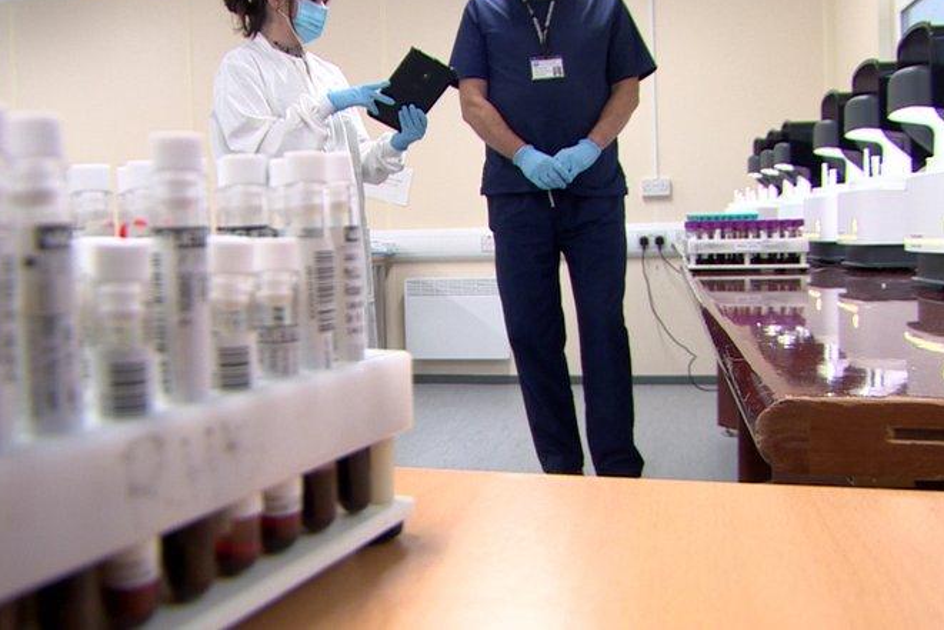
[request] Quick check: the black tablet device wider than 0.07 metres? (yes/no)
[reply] yes
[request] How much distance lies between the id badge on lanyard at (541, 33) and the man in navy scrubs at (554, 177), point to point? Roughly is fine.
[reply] about 0.4 metres
